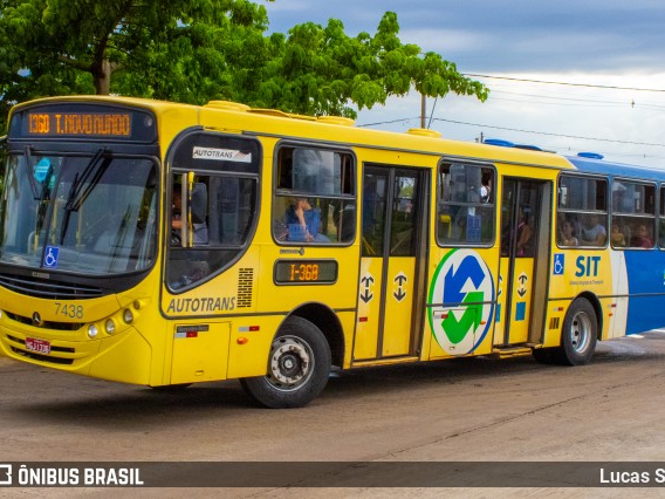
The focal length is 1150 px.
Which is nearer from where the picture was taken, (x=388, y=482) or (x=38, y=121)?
(x=388, y=482)

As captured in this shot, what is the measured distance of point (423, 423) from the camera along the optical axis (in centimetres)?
1096

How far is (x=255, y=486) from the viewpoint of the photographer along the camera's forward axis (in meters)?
7.99

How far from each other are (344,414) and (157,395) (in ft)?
7.69

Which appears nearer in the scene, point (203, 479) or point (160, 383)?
point (203, 479)

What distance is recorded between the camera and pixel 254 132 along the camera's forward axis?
1115 cm

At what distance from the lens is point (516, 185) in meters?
15.1

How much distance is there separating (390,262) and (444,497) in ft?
17.3

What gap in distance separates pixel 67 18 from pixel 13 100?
7.36 ft

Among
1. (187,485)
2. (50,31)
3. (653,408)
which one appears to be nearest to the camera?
(187,485)

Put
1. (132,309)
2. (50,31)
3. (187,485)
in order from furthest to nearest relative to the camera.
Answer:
1. (50,31)
2. (132,309)
3. (187,485)

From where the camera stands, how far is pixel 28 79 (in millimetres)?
17659

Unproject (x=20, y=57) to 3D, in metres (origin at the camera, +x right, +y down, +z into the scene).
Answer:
(-4.60, -2.82, 16.96)

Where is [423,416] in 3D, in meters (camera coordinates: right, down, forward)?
(0.90, 1.66, 11.41)

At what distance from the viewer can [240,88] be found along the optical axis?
20.8 meters

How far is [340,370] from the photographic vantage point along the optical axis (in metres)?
15.3

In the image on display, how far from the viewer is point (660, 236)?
18.0m

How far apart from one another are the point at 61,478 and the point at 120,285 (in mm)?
2409

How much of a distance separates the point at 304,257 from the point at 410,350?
7.08ft

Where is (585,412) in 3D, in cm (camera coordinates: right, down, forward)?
(261, 168, 1183)

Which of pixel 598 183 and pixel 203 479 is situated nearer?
pixel 203 479

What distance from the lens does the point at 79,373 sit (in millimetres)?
10259

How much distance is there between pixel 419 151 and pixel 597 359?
635 cm
